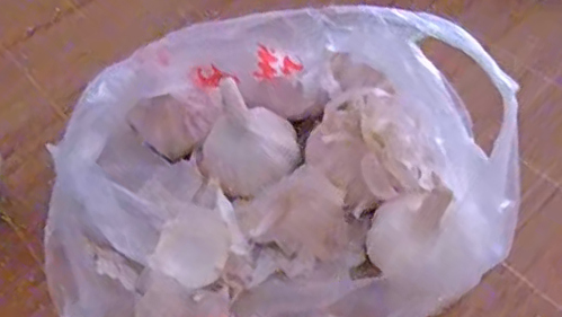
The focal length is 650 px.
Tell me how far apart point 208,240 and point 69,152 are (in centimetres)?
9.1

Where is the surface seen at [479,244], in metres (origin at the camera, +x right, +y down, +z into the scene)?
(0.090, 0.039, 0.293)

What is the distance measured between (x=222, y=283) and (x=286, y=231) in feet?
0.139

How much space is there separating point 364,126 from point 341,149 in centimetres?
1.9

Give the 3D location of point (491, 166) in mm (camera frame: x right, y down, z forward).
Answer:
(93, 3, 288)

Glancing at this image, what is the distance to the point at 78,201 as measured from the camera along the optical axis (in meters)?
0.346

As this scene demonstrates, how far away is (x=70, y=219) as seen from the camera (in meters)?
0.347

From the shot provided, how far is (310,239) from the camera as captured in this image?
336mm

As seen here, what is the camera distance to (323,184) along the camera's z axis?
332mm

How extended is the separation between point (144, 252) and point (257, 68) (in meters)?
0.116

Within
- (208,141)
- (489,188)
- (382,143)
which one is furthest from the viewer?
(208,141)

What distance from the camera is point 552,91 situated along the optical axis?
0.402 metres

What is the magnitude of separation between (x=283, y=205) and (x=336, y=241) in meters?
0.033

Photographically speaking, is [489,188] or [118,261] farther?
[118,261]

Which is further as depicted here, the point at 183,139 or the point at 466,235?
the point at 183,139

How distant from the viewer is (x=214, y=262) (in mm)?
324

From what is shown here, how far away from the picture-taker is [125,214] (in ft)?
1.104

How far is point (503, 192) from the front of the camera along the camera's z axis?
0.288 metres

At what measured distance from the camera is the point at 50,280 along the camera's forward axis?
1.127 feet

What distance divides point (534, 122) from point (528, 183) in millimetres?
43

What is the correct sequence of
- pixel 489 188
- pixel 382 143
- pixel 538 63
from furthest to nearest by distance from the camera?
1. pixel 538 63
2. pixel 382 143
3. pixel 489 188

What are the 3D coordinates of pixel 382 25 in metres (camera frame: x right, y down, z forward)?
(0.047, -0.061, 0.301)

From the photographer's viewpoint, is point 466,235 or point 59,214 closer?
point 466,235
